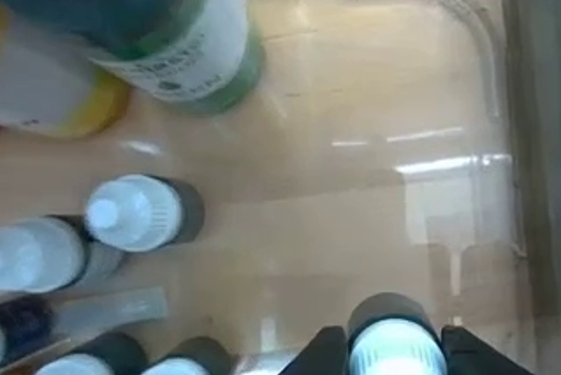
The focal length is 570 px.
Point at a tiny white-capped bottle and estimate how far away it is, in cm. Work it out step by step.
Position in the image: (143, 208)
Edge pixels: (145, 175), (145, 250)
Size in the image = 250 - 175 = 75 px
Actual size ~ 1.7 cm
Distance from the camera = focal length * actual size / size in the image = 570 * 1.7 / 75 = 12.9 cm
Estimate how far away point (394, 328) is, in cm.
10.1
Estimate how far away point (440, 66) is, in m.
0.167
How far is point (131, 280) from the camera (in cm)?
17.0
